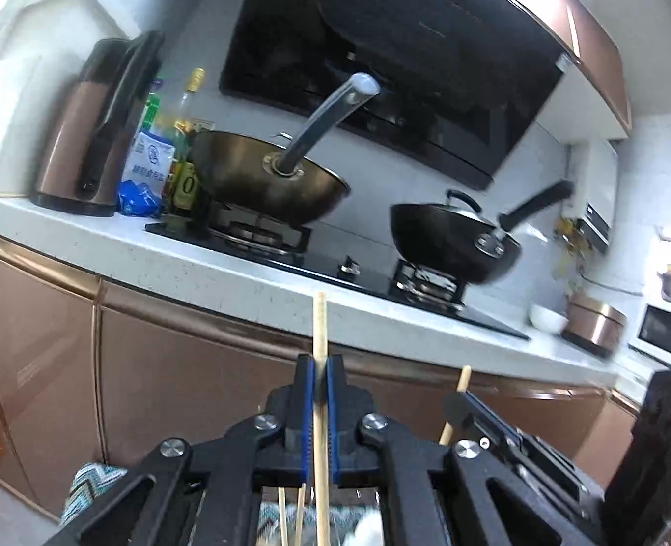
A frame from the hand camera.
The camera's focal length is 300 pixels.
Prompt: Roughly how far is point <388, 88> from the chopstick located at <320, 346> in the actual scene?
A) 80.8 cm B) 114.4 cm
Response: A)

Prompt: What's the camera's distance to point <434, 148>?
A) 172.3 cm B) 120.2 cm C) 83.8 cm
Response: C)

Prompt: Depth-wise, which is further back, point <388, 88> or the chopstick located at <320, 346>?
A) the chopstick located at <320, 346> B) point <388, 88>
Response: B)

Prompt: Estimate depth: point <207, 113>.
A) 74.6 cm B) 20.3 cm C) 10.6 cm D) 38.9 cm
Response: A)

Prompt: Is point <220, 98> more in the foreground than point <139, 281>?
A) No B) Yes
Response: A)

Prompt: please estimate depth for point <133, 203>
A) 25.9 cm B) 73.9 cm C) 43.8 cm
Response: C)

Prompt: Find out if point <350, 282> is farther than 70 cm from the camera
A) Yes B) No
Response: B)

